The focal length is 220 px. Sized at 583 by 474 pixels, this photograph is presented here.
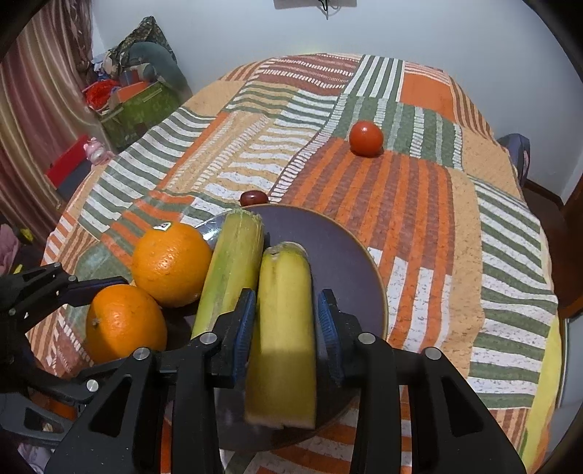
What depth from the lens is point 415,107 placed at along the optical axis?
0.926 feet

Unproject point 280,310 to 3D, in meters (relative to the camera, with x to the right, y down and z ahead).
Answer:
(-0.003, 0.038, 0.120)

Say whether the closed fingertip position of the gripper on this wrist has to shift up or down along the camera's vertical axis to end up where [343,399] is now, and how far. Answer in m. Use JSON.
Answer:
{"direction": "down", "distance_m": 0.049}

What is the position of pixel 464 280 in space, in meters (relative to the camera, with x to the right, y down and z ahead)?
(0.150, 0.032, 0.143)

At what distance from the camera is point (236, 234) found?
0.160 metres

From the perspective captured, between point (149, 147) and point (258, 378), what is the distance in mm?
390

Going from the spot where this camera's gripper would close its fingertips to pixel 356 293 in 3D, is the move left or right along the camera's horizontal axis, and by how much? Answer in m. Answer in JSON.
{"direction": "right", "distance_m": 0.045}

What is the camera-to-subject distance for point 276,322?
0.381ft

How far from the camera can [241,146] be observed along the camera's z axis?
0.290m

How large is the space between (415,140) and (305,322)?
0.976 feet

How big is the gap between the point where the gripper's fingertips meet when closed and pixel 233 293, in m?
0.033

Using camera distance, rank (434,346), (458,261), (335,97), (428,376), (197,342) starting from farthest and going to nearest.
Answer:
(335,97), (458,261), (434,346), (197,342), (428,376)

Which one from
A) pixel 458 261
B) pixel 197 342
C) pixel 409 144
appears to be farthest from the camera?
pixel 409 144

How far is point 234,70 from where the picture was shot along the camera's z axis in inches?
16.00

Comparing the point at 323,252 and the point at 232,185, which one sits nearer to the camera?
the point at 323,252

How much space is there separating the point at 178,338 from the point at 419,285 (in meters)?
0.190

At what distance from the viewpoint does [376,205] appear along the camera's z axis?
0.198 metres

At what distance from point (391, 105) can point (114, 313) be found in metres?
0.431

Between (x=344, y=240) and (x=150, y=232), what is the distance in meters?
0.148

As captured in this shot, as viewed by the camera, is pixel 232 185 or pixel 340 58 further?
pixel 340 58

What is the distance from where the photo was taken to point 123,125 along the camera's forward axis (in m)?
1.028

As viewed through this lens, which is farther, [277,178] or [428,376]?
[277,178]

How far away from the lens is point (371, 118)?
0.297 metres

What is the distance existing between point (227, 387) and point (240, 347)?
0.018 m

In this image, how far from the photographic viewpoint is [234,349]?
7.5 centimetres

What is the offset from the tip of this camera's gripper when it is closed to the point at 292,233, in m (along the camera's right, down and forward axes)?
(0.005, -0.043, 0.056)

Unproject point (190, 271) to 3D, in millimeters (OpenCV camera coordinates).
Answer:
(-64, 20, 142)
